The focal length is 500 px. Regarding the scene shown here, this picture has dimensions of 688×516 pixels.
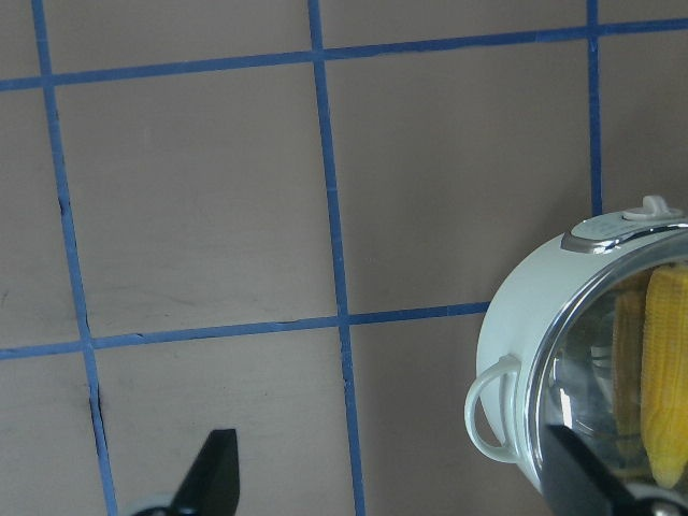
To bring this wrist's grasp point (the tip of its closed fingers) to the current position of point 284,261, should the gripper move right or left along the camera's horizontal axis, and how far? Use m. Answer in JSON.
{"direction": "left", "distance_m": 0.071}

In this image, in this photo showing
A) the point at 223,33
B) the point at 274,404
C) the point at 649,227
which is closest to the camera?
the point at 649,227

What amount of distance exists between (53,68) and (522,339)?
45.2cm

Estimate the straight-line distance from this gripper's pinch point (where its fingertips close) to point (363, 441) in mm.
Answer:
338

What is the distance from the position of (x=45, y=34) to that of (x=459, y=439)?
0.526m

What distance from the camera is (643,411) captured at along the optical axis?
16.18 inches

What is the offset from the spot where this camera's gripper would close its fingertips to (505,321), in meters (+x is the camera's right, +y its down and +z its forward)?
(0.111, -0.008, 0.228)

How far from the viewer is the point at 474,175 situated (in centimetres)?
45.0

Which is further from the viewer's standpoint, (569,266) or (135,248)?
(135,248)

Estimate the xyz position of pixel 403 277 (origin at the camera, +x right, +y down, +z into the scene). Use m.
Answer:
(0.051, 0.019, 0.460)

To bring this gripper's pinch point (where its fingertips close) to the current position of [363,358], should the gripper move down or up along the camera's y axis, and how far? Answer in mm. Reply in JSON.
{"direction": "down", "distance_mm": 37}

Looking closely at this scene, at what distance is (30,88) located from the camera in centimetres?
43.8

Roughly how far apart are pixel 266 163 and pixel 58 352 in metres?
0.263

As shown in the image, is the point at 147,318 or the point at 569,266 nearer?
the point at 569,266

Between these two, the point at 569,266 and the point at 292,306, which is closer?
the point at 569,266

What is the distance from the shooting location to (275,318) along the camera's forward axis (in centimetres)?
46.3

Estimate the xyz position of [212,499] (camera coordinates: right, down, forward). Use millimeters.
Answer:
(-33, 58, 119)

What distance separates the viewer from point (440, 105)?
0.443 m

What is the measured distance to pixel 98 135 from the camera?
443 millimetres

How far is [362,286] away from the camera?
18.12 inches

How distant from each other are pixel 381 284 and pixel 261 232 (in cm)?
11.9

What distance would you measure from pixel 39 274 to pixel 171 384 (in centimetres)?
15.7

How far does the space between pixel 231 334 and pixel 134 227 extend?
132 mm

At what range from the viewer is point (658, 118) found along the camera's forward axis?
0.446 meters

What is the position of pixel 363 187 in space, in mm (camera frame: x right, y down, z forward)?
(14, -63, 450)

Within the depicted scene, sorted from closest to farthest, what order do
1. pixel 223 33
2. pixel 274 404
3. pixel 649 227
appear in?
pixel 649 227 → pixel 223 33 → pixel 274 404

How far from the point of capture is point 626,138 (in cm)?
44.8
